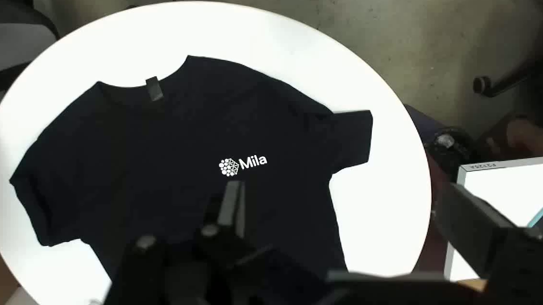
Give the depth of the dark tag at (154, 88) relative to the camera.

621 mm.

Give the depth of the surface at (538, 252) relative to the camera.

105 mm.

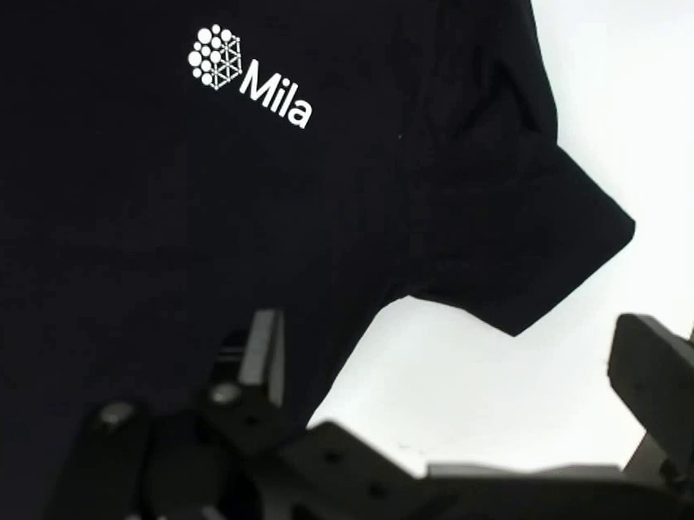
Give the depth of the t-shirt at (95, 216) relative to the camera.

408 mm.

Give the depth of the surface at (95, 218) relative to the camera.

409 mm.

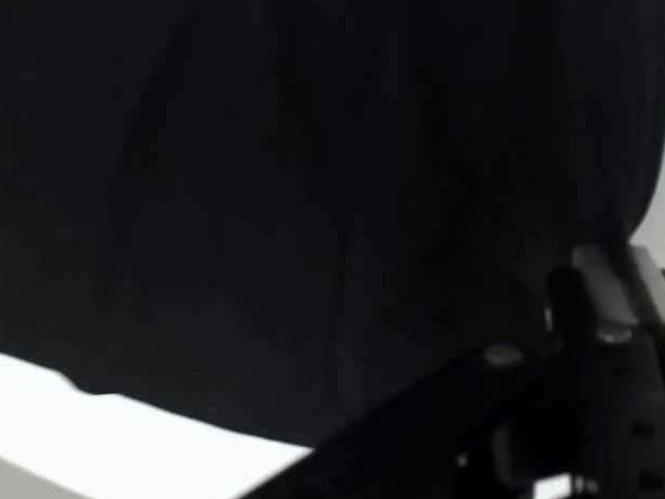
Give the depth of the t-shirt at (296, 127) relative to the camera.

323 mm.

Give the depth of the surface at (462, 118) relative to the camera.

290 mm.

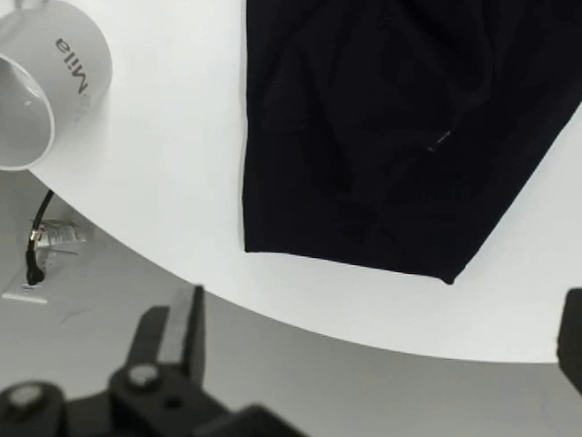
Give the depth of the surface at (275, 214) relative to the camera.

502 mm.

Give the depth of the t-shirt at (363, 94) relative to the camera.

435 mm.

